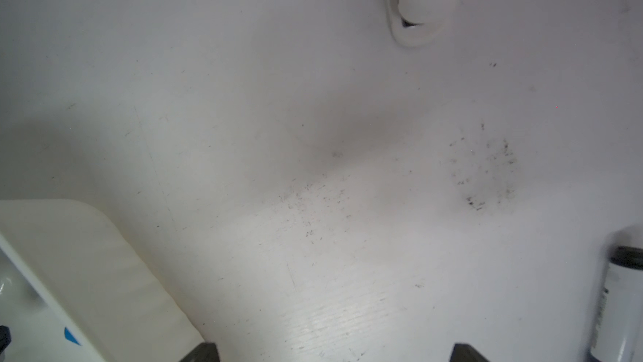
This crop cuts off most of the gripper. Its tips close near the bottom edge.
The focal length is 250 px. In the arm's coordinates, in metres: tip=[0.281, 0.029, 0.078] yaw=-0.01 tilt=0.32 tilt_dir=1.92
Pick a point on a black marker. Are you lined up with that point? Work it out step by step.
Black marker: at (612, 340)
Going straight down, the gripper lands at: (340, 279)
Offset right in the picture ≈ 0.157 m
Offset up in the picture ≈ -0.020 m
Picture right, in the arm's axes = (cos(yaw), sin(yaw)) = (cos(-0.01), sin(-0.01)) = (1.000, -0.010)
Picture up, in the arm's axes = (-sin(yaw), cos(yaw)) = (0.010, 1.000)
Move = offset right × picture right + offset up × picture up = 0.157 × (1.000, -0.010) + (-0.020) × (0.010, 1.000) = (0.157, -0.022) m
Goal = tip + move = (0.281, 0.029) + (0.157, -0.022) = (0.438, 0.007) m
Distance to move = √(0.157² + (-0.022)²) = 0.159 m
Lined up (within 0.02 m)? 0.159 ≥ 0.02, so no
